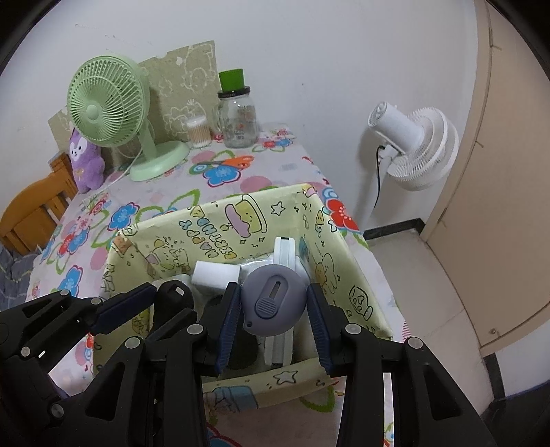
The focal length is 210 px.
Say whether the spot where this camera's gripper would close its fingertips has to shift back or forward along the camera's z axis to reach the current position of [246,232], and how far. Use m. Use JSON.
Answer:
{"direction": "forward", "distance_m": 0.074}

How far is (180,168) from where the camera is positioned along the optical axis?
1.400 feet

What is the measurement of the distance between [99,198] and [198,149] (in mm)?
298

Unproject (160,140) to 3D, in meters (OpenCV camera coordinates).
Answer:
(-0.335, -0.280, 0.516)

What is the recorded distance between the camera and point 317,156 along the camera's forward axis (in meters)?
0.673

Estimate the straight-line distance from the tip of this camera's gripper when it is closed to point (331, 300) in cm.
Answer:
5.8

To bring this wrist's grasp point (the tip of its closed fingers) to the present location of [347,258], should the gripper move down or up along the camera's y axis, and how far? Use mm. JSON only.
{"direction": "up", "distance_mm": 21}

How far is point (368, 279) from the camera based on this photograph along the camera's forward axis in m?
0.224

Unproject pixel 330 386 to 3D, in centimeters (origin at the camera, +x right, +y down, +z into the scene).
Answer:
(5.2, 13.9, 15.4)

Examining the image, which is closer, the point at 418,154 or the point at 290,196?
the point at 290,196

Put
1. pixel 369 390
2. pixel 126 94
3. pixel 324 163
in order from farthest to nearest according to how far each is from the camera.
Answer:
pixel 324 163
pixel 126 94
pixel 369 390

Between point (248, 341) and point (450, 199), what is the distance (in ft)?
3.843

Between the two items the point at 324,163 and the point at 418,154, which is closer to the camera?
the point at 418,154

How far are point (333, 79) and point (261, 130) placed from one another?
27.3cm

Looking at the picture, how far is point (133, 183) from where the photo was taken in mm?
420

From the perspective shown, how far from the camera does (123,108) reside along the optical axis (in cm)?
25.8

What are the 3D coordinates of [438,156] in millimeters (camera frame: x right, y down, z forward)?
(417, -199, 387)

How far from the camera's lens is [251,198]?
0.182 meters

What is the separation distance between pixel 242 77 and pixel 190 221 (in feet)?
1.174

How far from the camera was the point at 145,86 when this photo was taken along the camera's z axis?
261 mm

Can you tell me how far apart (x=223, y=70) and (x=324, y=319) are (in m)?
0.591

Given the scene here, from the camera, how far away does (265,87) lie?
477 mm

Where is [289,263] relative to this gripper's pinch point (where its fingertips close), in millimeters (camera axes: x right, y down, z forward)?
(14, -11, 58)

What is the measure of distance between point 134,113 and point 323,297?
1.397 feet

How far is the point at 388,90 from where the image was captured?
50.7cm

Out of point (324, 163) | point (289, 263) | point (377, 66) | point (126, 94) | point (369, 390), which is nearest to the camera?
point (369, 390)

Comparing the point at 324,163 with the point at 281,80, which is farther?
the point at 324,163
